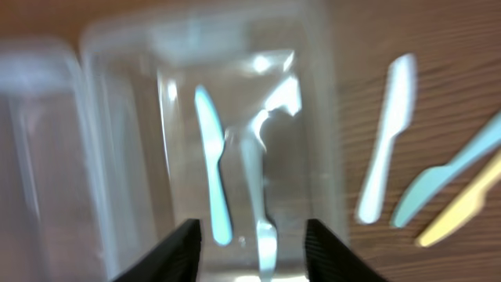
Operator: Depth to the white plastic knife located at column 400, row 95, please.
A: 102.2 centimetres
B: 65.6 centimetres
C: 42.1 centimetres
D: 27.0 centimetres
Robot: D
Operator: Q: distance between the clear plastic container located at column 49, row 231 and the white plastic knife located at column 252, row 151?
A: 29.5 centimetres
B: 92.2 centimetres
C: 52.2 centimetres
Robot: A
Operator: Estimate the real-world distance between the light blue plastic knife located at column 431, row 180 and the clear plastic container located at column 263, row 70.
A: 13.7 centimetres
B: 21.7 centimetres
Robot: B
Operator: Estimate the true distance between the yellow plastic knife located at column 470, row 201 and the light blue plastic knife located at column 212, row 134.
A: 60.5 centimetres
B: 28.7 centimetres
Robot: B
